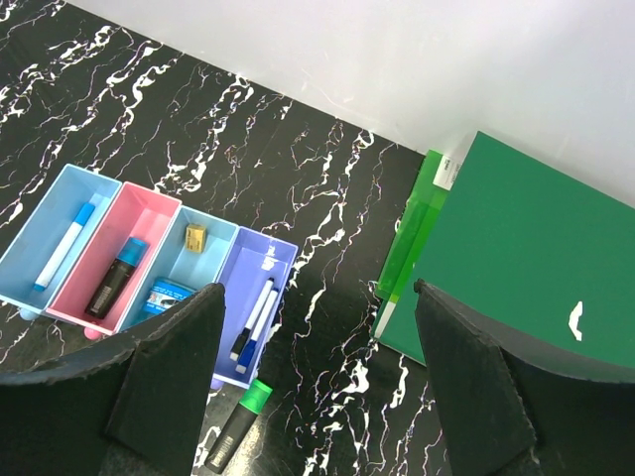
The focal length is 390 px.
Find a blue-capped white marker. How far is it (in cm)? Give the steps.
Location: (64, 248)
Edges: (37, 290), (90, 204)
Span in pixels = sqrt((90 - 37)**2 + (290 - 204)**2) = 101 px
Physical span ~ 12.3 cm
Depth = focal length * physical span / span in pixels = 390 * 12.3 / 101 = 47.5 cm
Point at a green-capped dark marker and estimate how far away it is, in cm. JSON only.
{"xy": [236, 426], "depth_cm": 43.8}
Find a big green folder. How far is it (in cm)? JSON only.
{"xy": [516, 258], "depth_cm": 45.0}
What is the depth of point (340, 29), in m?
0.471
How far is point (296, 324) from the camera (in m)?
0.500
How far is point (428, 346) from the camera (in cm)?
13.2
